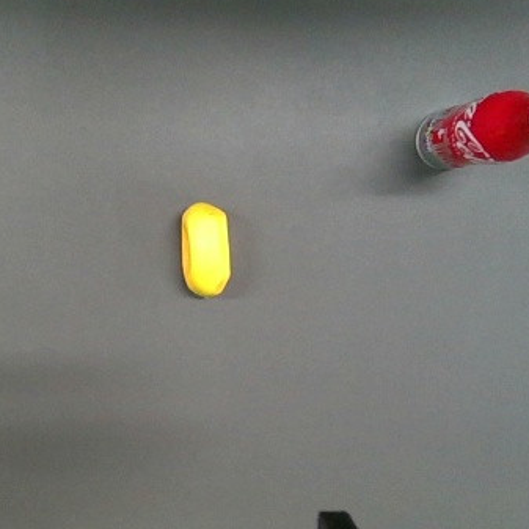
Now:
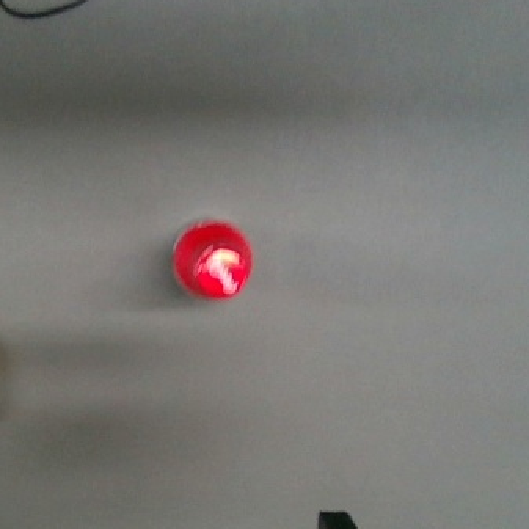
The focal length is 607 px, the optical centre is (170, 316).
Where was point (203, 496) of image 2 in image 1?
[422, 370]
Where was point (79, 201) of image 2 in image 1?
[335, 92]
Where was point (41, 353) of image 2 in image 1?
[288, 233]
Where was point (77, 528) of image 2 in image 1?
[306, 398]
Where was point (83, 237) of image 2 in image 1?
[336, 125]
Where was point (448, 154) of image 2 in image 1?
out of view
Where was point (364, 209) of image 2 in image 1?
out of view
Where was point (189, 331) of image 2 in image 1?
[423, 216]
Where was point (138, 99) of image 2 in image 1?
out of view
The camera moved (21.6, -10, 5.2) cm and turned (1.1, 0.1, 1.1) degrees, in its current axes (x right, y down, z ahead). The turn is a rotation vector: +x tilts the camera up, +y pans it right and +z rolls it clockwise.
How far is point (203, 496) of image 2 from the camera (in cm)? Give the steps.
Same point in image 1: (422, 370)
Lens distortion: small
With the camera's turn undone = (422, 370) rotated by (-1.1, -0.1, -1.1) degrees = (422, 377)
Parallax in x = 422 - 203 = 219 px
Pixels from centre = 422 - 170 = 252 px
Depth = (focal length * move right - pixels from centre * move ahead) / parallax = (607 * 21.6 - 252 * 5.2) / 219 = (13111.2 - 1310.4) / 219 = 11800.8 / 219 = 53.9 cm
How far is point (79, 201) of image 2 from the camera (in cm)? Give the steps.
Same point in image 1: (335, 92)
Lens distortion: small
With the camera's turn undone = (335, 92) rotated by (-1.1, -0.1, -1.1) degrees = (329, 102)
Parallax in x = 329 - 79 = 250 px
Pixels from centre = 329 - 170 = 159 px
Depth = (focal length * move right - pixels from centre * move ahead) / parallax = (607 * 21.6 - 159 * 5.2) / 250 = (13111.2 - 826.8) / 250 = 12284.4 / 250 = 49.1 cm
